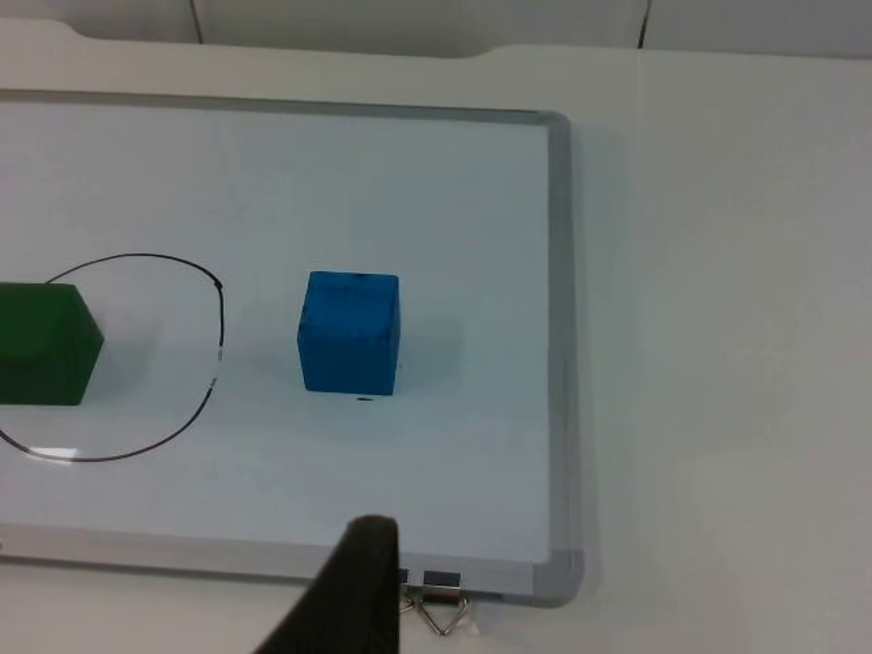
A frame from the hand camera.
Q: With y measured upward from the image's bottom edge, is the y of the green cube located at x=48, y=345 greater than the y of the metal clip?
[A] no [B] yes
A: B
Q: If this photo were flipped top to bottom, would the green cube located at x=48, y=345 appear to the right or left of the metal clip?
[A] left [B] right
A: A
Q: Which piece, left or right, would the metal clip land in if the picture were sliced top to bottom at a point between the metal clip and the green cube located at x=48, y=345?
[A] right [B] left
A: A
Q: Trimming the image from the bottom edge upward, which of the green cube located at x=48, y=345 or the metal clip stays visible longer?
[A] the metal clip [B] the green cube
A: B
